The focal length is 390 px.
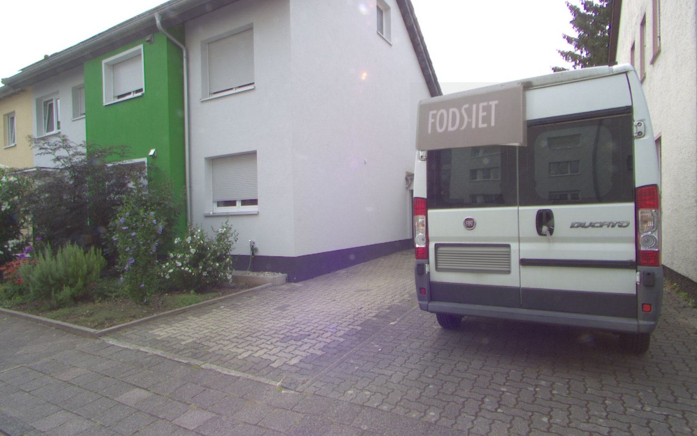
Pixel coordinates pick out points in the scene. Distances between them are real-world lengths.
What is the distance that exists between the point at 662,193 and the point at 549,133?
90 cm

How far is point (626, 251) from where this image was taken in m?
3.18

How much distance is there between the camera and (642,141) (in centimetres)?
310

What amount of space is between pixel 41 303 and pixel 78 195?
7.43 ft

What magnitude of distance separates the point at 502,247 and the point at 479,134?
104 centimetres

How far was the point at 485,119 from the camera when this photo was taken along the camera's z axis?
375 centimetres

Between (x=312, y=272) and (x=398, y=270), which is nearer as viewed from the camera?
(x=312, y=272)

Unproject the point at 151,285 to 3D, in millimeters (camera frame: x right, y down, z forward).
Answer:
(-3225, 1061, 6313)

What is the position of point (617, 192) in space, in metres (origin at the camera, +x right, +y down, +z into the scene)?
(2.09, -0.19, 3.11)

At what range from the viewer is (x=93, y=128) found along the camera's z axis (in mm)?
10688

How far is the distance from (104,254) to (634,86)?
28.2ft

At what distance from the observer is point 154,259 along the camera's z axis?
6.29 m

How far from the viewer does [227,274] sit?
7594mm

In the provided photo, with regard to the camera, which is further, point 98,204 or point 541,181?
point 98,204

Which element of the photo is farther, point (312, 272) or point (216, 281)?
point (312, 272)

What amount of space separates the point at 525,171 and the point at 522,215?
377 millimetres

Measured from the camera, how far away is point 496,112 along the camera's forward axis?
12.2 ft

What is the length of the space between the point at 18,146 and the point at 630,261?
18296 mm

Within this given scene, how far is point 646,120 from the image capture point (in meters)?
3.09

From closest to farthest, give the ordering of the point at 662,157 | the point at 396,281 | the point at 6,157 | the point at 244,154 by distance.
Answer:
the point at 662,157 → the point at 396,281 → the point at 244,154 → the point at 6,157

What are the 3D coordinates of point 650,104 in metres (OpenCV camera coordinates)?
(2.31, -0.83, 3.07)

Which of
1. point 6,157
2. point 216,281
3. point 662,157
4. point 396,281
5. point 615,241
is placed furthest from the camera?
point 6,157

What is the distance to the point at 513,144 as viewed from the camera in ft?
11.6
